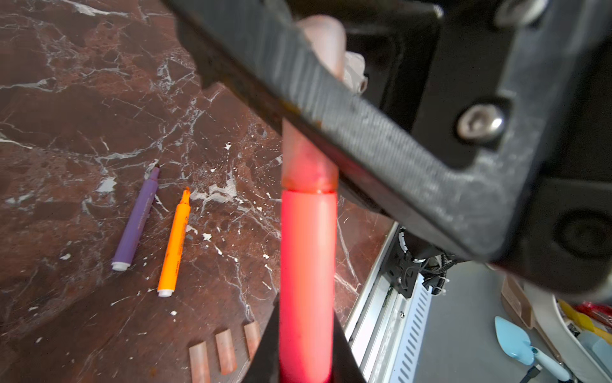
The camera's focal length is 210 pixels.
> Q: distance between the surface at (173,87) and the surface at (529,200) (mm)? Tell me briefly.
Just about 433 mm.
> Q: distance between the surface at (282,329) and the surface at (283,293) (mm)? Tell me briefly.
Just about 10 mm.
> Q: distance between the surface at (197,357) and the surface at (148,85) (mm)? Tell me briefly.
Just about 356 mm.
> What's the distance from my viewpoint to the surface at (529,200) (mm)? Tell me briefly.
About 45 mm.
